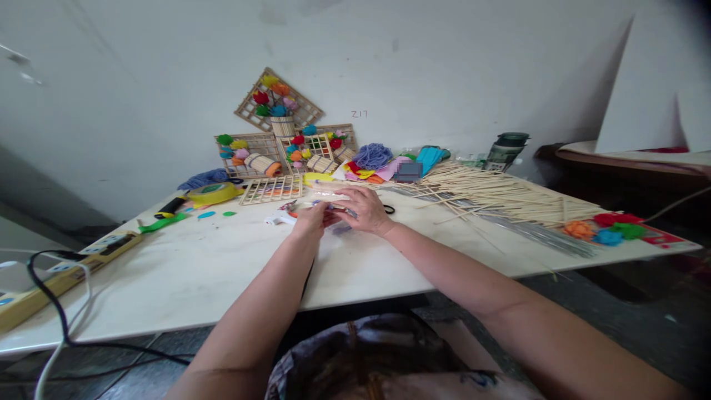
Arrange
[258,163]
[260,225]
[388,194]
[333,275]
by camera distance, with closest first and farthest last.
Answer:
[333,275]
[260,225]
[388,194]
[258,163]

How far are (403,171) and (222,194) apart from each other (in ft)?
2.03

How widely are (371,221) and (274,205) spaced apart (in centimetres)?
33.0

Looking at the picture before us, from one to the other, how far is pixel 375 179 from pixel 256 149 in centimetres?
50.5

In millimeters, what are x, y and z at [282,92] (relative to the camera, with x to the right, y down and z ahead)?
(-213, -449, 553)

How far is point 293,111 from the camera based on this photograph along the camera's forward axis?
0.64 meters

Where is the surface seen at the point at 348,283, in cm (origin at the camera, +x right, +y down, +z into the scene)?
(-0.1, 18.4, 28.2)

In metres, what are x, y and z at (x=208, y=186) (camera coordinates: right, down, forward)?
(-0.476, -0.053, 0.588)

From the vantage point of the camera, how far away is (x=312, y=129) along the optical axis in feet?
2.11

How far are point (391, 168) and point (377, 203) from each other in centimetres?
37.6

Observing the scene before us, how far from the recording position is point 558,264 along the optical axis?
289 mm

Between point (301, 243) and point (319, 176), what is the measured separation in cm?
43.8

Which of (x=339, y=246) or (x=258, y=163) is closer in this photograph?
(x=339, y=246)

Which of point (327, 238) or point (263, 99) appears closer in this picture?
point (327, 238)

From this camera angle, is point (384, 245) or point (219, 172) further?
point (219, 172)

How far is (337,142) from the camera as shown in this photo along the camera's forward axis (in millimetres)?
674

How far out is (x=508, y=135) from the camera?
1.752ft

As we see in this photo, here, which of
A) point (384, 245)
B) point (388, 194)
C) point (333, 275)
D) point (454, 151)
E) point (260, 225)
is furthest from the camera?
point (454, 151)

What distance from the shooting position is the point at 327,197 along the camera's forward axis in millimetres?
393

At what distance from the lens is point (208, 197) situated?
0.53 meters

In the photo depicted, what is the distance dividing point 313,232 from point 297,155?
43.6 cm

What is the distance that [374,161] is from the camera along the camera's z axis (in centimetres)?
60.1

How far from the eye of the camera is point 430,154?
0.69 meters
